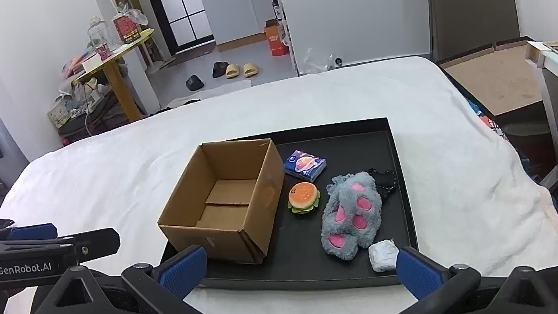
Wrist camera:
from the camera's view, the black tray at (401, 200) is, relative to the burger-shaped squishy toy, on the right.
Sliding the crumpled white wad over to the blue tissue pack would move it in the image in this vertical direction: up.
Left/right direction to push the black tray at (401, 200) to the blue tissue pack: left.
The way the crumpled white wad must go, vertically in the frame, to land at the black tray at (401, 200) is up.
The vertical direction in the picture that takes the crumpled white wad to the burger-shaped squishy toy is up.
